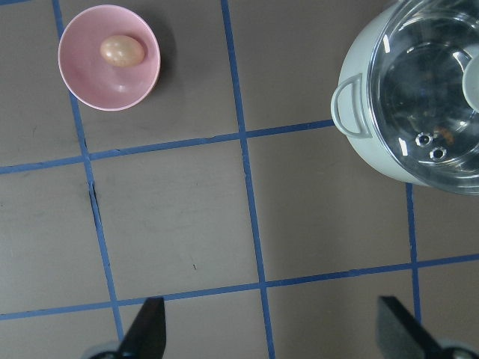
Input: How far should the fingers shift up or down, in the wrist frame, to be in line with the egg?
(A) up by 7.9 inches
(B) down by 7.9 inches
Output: A
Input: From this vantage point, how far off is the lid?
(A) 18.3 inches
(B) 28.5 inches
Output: A
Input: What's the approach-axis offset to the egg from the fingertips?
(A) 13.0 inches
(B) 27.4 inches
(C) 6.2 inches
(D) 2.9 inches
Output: A
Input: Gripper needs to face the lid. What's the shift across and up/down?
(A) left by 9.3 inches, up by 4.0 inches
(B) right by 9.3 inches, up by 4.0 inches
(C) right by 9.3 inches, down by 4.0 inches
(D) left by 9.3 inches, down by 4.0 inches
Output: B
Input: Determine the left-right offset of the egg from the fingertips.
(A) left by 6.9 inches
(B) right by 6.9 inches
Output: A
